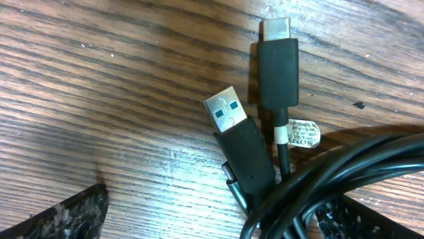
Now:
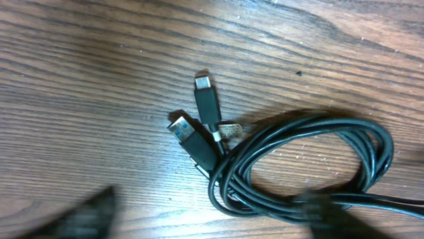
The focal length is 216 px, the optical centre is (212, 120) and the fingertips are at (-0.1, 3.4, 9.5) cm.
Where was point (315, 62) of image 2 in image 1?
[386, 89]
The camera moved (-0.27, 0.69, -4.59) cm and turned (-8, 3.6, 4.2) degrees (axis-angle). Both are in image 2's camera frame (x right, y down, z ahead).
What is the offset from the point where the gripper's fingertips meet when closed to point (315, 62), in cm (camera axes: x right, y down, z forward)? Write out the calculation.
Match in image 1: (386, 89)
Lens distortion: small
With the camera's turn undone = (386, 89) rotated by (8, -3.6, -4.2) degrees = (366, 47)
Disparity in x = 366 - 315 = 51 px
Pixels from centre = 366 - 212 = 154 px
Depth = (focal length * move right - pixels from centre * move ahead) / disparity = (216 * (-0.27) - 154 * (-4.59)) / 51 = (-58.32 - (-706.86)) / 51 = 648.54 / 51 = 12.7 cm
Right of the camera = (x - centre x) * depth / focal length = (315 - 212) * 12.7 / 216 = 6.1 cm
Down from the camera = (y - centre y) * depth / focal length = (62 - 120) * 12.7 / 216 = -3.4 cm
From the fingertips = (right, down, depth) - fingertips = (6.1, -3.4, 12.7) - (-0.1, 3.4, 9.5) = (6.2, -6.8, 3.2) cm
Between the fingers? no
